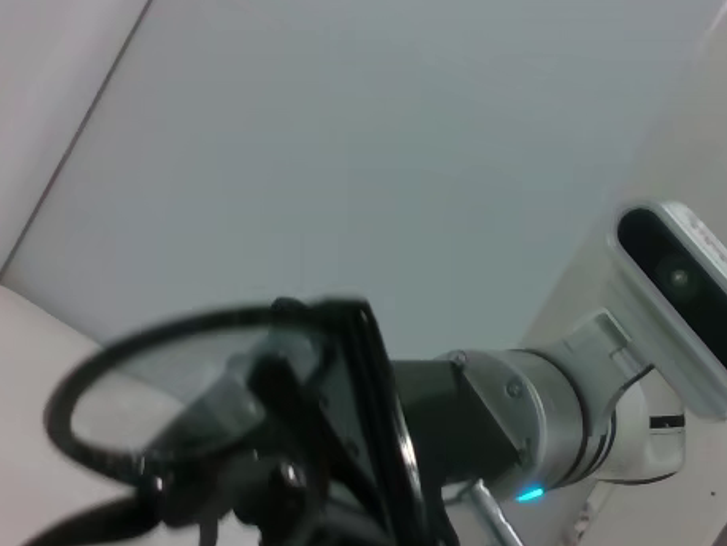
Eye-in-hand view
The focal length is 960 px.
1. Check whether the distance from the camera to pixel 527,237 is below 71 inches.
Yes.
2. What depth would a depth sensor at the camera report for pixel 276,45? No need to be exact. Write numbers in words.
Thirty inches.
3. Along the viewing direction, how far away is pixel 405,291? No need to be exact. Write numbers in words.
Thirty inches.
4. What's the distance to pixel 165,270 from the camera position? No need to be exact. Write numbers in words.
Thirty-one inches.
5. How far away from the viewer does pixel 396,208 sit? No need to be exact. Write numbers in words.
Thirty inches.
